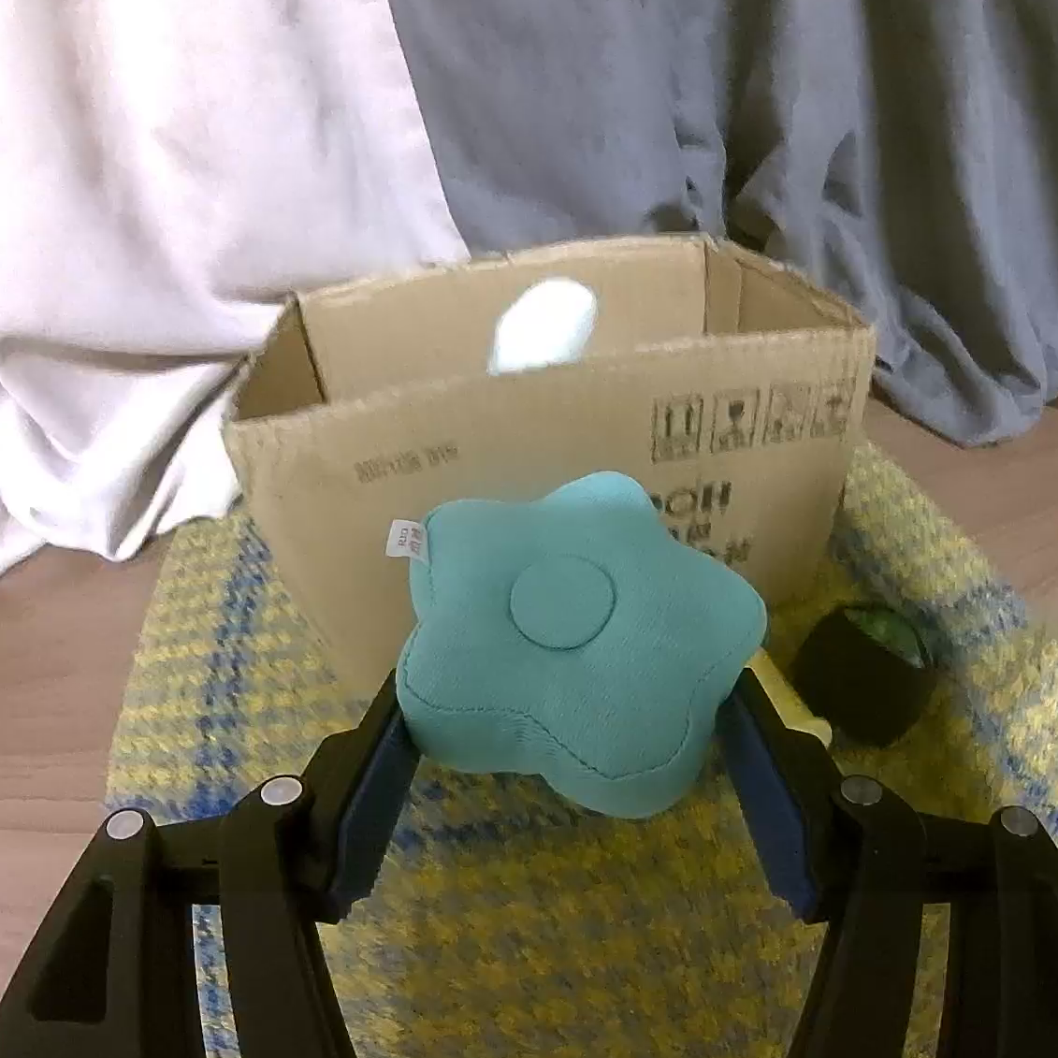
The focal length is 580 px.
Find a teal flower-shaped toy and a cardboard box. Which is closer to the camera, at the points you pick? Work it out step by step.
Teal flower-shaped toy: at (578, 650), depth ≈ 10.7 cm
Cardboard box: at (718, 384), depth ≈ 18.0 cm
Depths: 10.7 < 18.0
Closer to the camera: teal flower-shaped toy
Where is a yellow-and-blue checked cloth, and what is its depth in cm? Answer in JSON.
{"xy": [542, 954], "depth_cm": 16.7}
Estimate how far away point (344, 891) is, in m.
0.064
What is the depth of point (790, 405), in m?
0.191
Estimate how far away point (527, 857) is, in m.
0.197
